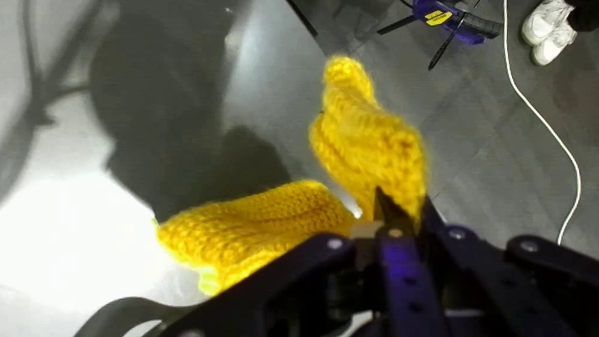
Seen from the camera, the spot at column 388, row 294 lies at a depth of 9.2 cm.
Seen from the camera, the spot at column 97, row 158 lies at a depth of 35.2 cm.
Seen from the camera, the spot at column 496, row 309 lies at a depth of 8.8 cm.
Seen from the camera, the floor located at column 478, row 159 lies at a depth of 161.6 cm.
